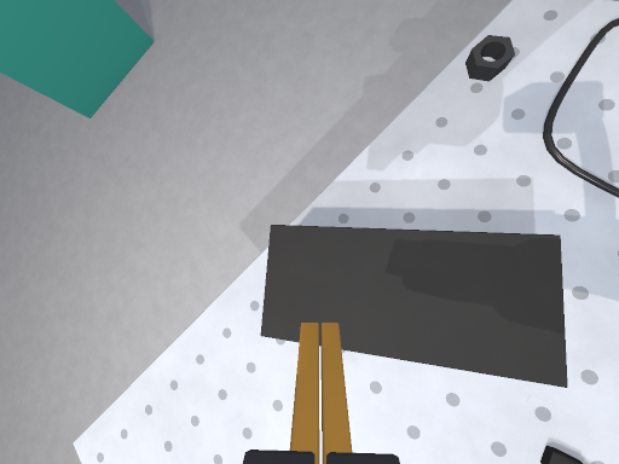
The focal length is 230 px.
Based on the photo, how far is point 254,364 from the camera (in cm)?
25.9

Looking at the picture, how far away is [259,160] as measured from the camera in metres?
0.994

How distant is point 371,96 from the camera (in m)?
0.906

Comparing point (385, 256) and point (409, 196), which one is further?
point (409, 196)

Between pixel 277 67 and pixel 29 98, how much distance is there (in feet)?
5.444

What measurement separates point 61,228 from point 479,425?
5.917 feet

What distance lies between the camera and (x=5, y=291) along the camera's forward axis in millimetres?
1287

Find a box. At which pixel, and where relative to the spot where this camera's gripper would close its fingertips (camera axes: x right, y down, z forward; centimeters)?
(424, 296), offset (8.1, -0.1, 6.7)

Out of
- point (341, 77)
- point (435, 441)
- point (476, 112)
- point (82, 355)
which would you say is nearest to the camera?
point (435, 441)

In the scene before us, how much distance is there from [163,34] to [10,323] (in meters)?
1.736

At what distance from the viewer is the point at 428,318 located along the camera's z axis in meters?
0.170

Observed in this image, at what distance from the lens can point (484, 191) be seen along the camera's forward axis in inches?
8.82

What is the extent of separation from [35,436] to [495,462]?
187.8 centimetres

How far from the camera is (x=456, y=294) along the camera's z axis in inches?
6.61

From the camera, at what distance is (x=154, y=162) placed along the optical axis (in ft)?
3.733

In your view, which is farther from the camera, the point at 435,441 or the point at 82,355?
the point at 82,355

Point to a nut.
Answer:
(491, 51)

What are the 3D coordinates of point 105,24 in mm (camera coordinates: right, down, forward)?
(-940, -957, 1080)

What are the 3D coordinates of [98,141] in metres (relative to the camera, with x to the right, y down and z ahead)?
(-1.129, -0.482, 1.253)
